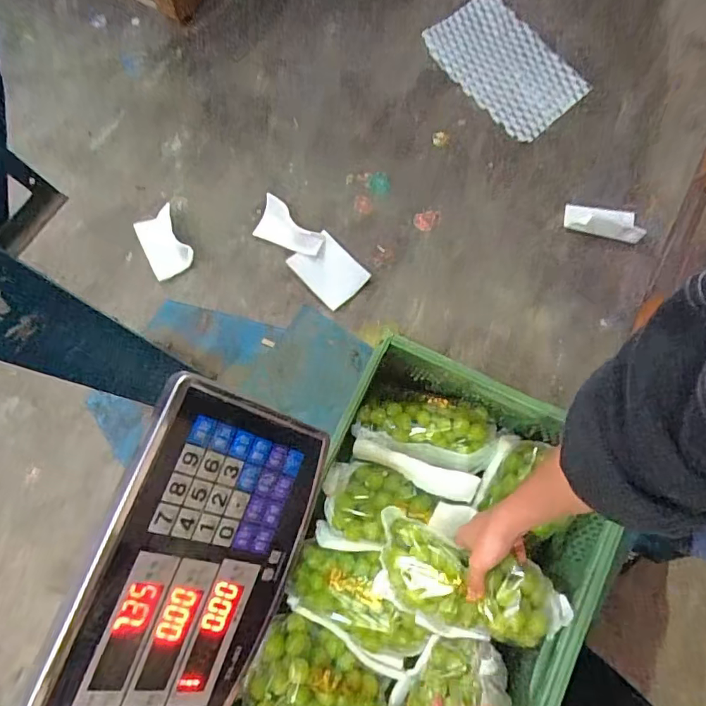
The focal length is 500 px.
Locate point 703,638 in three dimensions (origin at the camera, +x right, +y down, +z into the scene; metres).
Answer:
(0.886, 0.723, 1.255)

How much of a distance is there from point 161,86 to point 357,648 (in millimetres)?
1414

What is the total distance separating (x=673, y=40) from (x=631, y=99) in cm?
22.6

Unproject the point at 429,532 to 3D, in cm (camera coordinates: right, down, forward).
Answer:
(11.4, 26.6, 73.5)

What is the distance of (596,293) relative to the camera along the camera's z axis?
1.558m

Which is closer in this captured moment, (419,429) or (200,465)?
(200,465)

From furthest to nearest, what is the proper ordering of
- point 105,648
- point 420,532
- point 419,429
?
1. point 419,429
2. point 420,532
3. point 105,648

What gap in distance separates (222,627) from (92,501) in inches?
39.27

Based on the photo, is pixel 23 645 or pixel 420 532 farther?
pixel 23 645

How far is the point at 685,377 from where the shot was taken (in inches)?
12.35

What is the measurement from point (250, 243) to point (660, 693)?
1.647 meters

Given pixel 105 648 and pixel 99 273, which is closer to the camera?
pixel 105 648

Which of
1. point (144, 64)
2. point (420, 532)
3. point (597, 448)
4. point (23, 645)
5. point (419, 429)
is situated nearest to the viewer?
point (597, 448)

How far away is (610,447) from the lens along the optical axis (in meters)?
0.371

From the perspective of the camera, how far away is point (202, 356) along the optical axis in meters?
1.147

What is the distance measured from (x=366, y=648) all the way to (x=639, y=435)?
60.7 centimetres

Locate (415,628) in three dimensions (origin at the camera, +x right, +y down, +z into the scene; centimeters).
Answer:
(9.6, 41.9, 75.5)

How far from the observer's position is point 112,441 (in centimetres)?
109.1

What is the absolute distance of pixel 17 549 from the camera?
1176 mm

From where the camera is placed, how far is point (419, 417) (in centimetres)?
84.4

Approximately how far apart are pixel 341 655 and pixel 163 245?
3.638 feet

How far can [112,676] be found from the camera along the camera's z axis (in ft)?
1.087

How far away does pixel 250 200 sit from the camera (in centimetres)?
171.5
